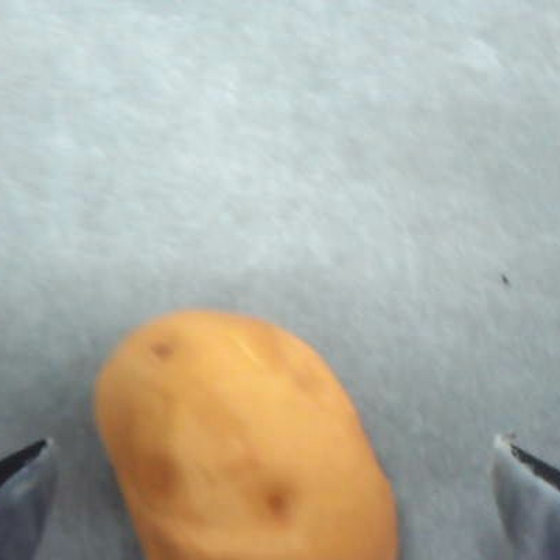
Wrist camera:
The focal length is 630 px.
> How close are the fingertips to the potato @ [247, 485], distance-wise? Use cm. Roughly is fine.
1 cm
